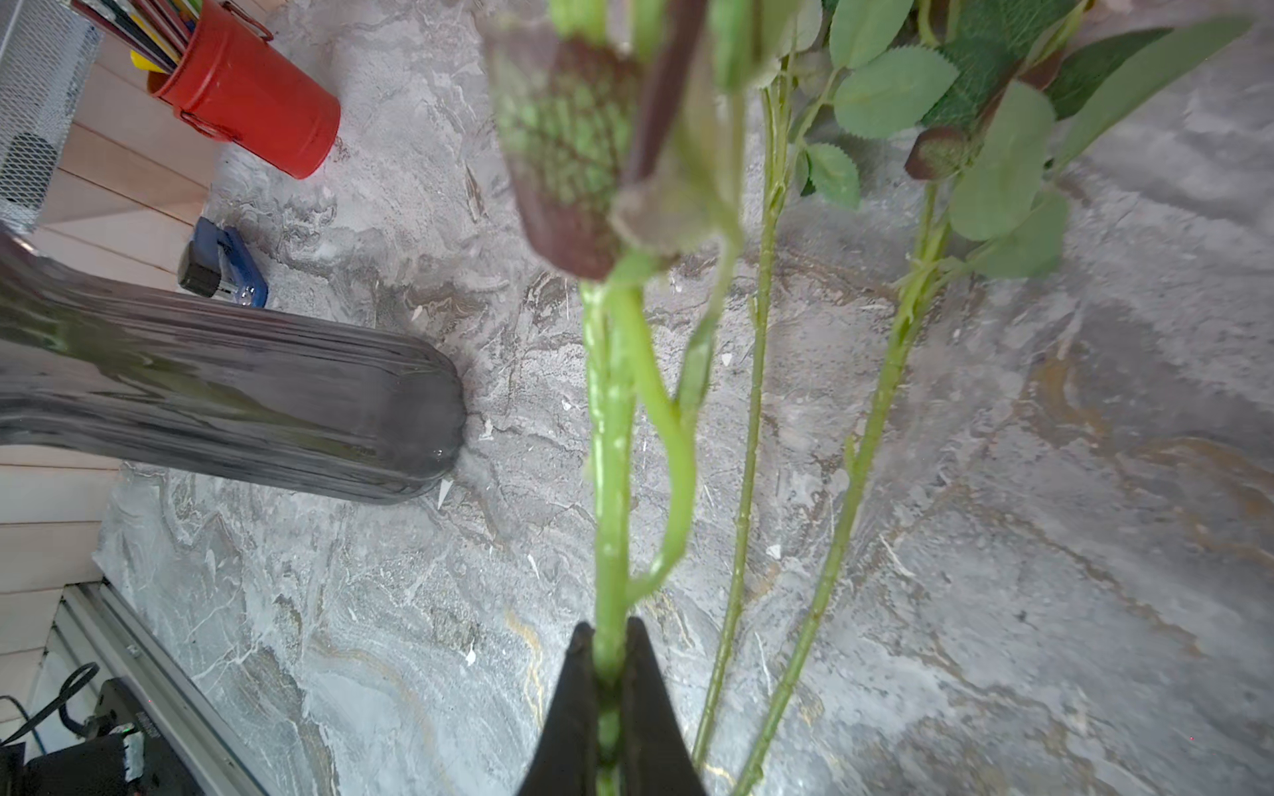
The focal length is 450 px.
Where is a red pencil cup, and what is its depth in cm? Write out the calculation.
Location: (236, 89)
Endpoints: (220, 140), (282, 55)
Size in pixels = √((282 − 220)² + (140 − 55)²) = 105 px
Physical size ≈ 9.5 cm
Depth = focal length × physical size / size in pixels = 450 × 9.5 / 105 = 40.7 cm
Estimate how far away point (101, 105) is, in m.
0.542
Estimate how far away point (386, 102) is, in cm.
42.7
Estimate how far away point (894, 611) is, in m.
0.174
